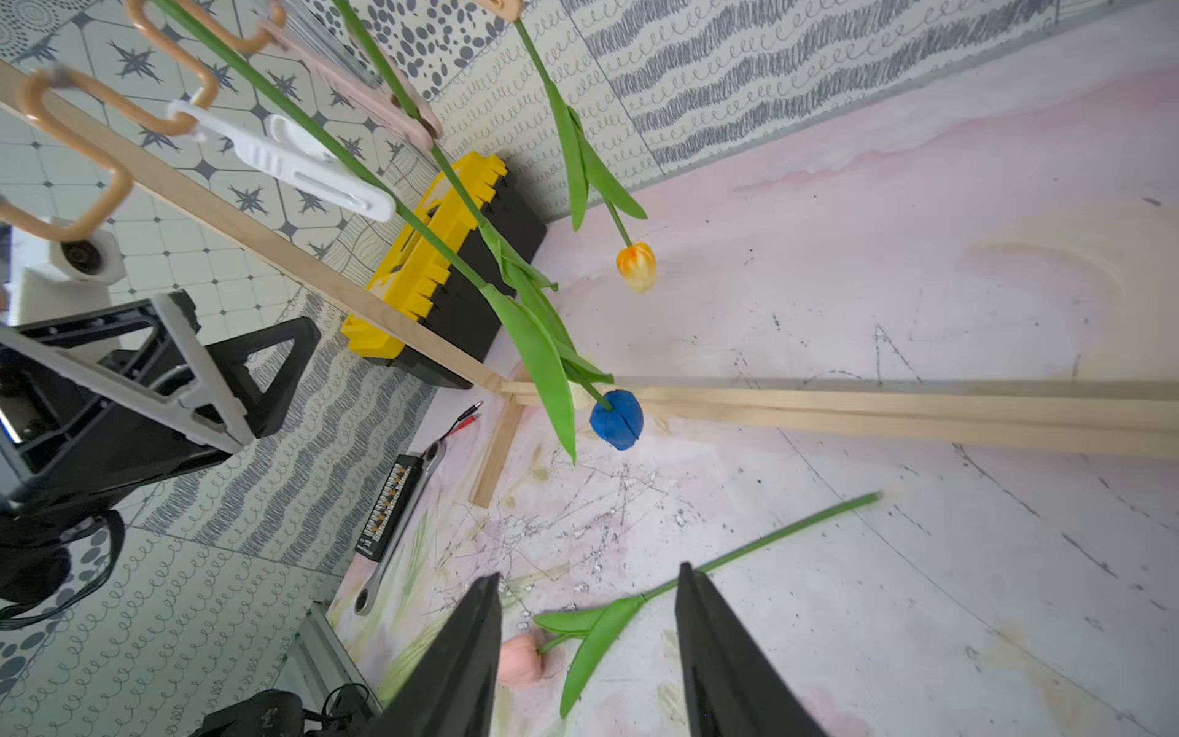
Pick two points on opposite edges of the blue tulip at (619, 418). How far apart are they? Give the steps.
Physical size ≈ 3.5 cm
Endpoints: (601, 437), (637, 401)
Size in the image = √((637 − 601)² + (437 − 401)²) = 51 px
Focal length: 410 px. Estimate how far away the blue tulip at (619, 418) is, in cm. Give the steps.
Distance = focal length × physical size ÷ size in the image = 410 × 3.5 ÷ 51 = 28.1 cm
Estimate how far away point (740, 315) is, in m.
0.41
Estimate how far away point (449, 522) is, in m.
0.54
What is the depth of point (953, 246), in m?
0.32
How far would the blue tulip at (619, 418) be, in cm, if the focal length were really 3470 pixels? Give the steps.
Distance = focal length × physical size ÷ size in the image = 3470 × 3.5 ÷ 51 = 238.1 cm
